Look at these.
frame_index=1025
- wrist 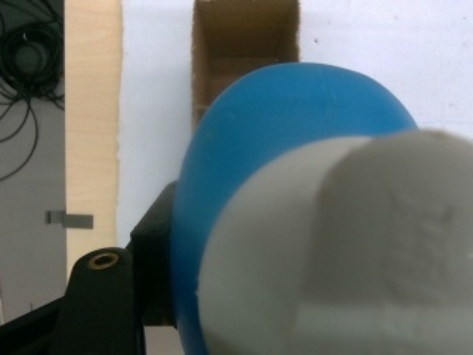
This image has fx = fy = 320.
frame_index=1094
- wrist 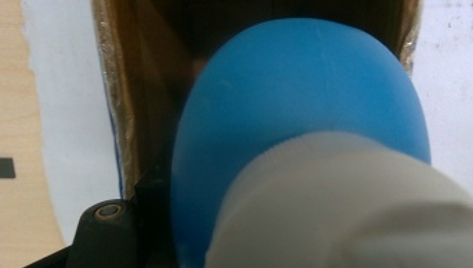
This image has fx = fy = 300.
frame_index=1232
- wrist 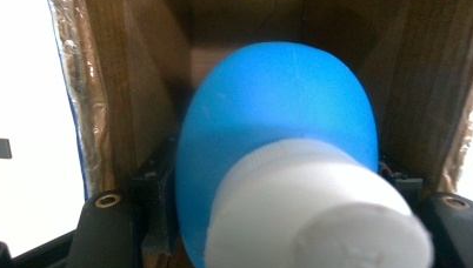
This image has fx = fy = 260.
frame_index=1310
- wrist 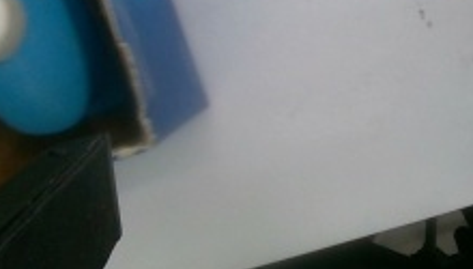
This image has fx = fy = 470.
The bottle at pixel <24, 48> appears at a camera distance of 0.19 metres.
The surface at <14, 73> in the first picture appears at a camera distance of 1.11 metres.
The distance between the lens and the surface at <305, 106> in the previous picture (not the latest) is 0.07 metres.
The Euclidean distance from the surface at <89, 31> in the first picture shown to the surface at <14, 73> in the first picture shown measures 0.83 metres.
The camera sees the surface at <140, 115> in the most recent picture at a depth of 0.21 metres.
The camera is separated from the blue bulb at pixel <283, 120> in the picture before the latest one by 0.07 metres.
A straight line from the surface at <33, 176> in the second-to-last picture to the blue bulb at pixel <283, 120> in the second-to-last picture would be 0.30 metres long.
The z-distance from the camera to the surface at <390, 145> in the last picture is 0.37 metres.
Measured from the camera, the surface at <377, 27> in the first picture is 0.45 metres away.
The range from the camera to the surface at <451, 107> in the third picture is 0.07 metres.
